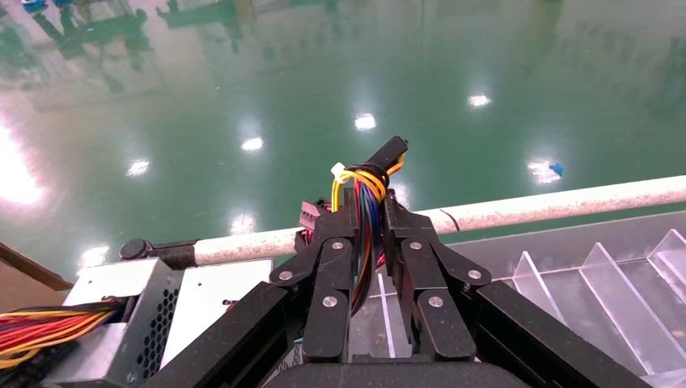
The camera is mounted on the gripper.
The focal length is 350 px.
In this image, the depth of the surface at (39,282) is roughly 331 mm.
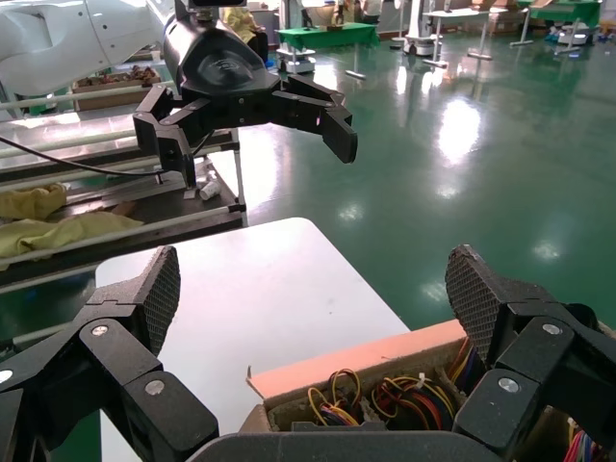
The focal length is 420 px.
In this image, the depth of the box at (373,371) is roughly 432 mm.
